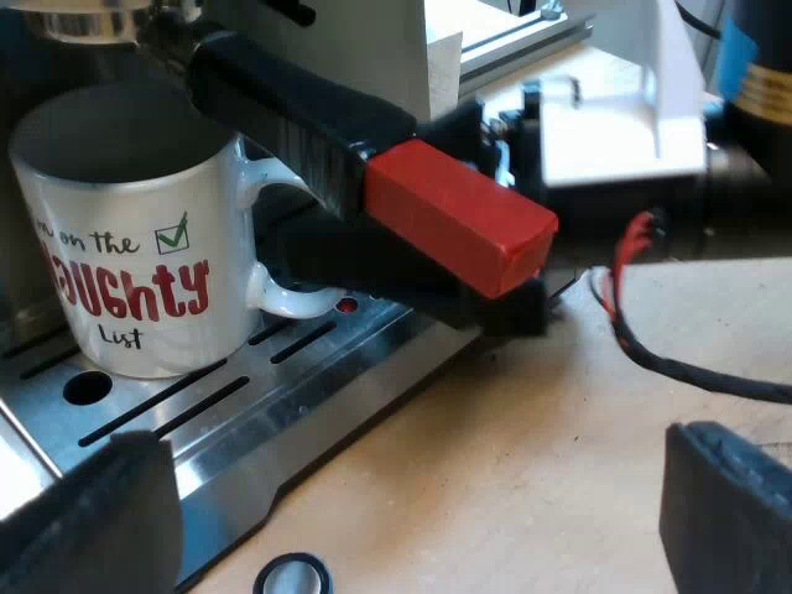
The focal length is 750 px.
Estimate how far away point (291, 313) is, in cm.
32.5
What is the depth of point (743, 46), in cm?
23.1
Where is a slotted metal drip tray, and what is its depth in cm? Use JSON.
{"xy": [249, 420], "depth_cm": 30.1}
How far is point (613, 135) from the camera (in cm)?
24.9
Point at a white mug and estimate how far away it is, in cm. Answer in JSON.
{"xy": [141, 191], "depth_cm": 25.0}
